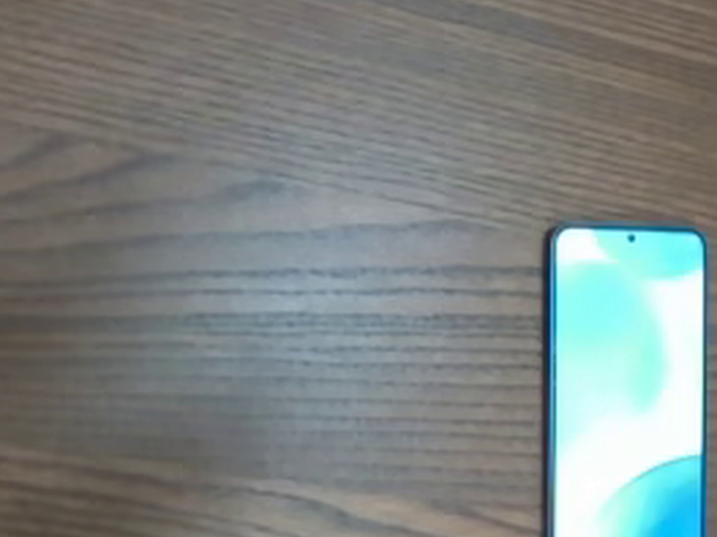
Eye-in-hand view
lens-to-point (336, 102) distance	37.3 centimetres.
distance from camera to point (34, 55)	34.7 centimetres.
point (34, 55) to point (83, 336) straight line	10.9 centimetres.
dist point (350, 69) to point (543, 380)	15.5 centimetres.
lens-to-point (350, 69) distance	37.6 centimetres.
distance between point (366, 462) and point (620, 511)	11.5 centimetres.
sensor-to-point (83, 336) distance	34.1 centimetres.
